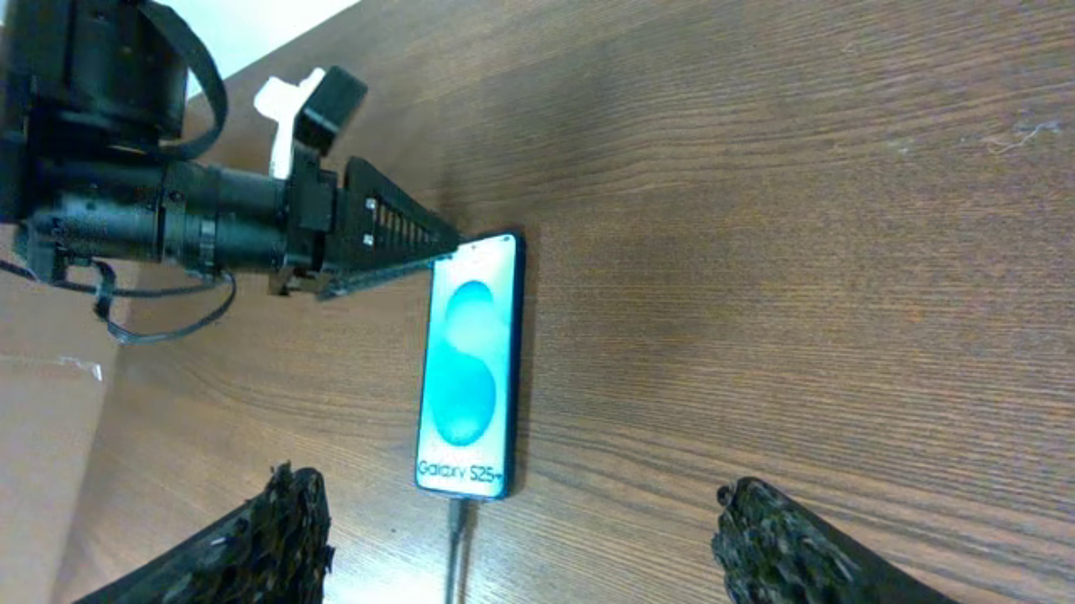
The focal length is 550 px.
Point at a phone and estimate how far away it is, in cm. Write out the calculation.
Position in the image: (464, 460)
Opposite edges: (462, 495), (476, 240)
Apparent size = √((476 - 462)² + (495 - 240)²) = 255 px
True size ≈ 15.7 cm
Depth = focal length × true size / apparent size = 550 × 15.7 / 255 = 33.9 cm
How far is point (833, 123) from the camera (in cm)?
24.5
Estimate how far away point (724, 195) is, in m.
0.27
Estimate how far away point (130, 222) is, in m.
0.23
